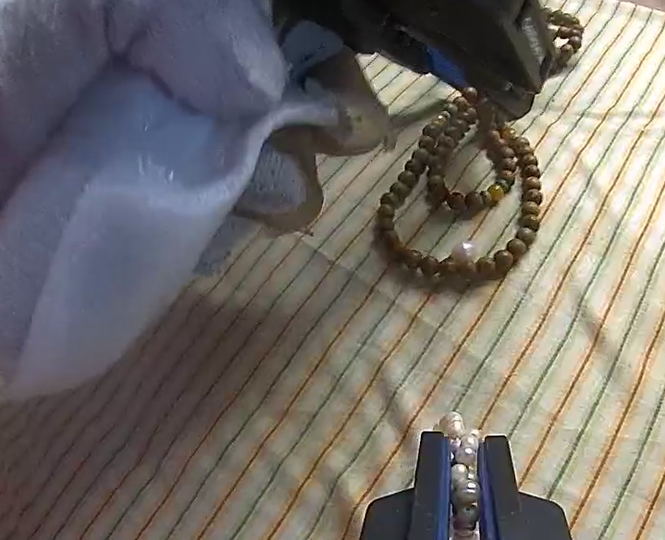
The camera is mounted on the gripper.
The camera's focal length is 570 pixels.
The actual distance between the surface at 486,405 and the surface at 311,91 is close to ten centimetres.
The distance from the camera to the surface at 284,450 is seventeen centimetres.
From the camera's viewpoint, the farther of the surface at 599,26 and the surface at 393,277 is the surface at 599,26.
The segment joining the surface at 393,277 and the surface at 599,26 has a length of nineteen centimetres.
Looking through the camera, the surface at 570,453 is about fifteen centimetres away.
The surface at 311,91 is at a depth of fifteen centimetres.
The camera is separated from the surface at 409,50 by fifteen centimetres.
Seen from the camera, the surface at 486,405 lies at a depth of sixteen centimetres.
